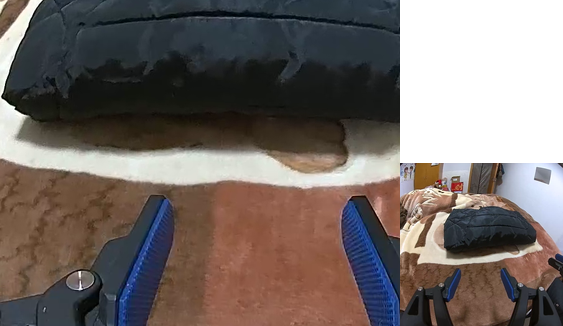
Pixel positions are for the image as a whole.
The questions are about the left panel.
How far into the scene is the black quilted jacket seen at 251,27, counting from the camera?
299 mm

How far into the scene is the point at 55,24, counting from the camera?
371 mm

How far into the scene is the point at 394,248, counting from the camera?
87 mm

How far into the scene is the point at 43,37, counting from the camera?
372 mm

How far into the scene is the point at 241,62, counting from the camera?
300 mm

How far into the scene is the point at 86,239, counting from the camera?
310 mm

